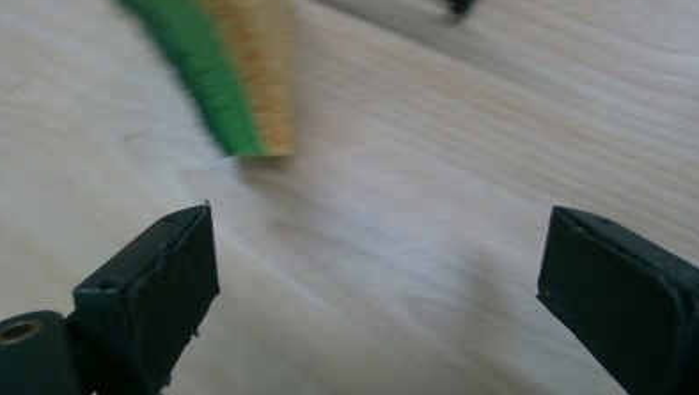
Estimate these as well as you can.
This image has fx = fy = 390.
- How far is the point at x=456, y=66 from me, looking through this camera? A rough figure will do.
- Around 6 inches
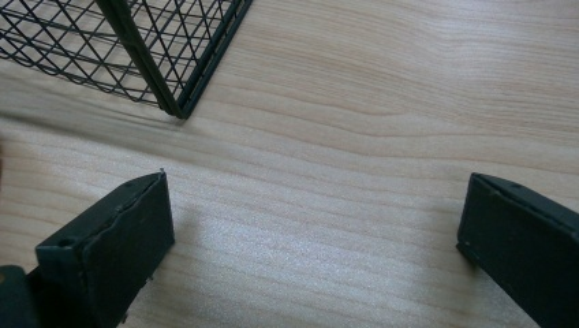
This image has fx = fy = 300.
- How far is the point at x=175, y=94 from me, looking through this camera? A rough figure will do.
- Around 5 inches
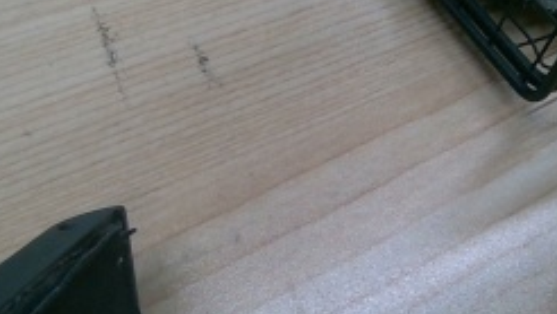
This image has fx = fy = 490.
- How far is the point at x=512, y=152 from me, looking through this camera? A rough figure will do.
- Around 4 inches
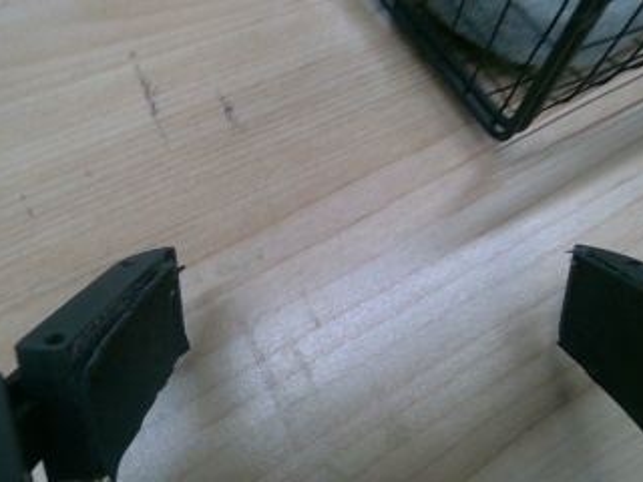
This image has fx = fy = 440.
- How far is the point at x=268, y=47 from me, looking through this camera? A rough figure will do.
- Around 6 inches
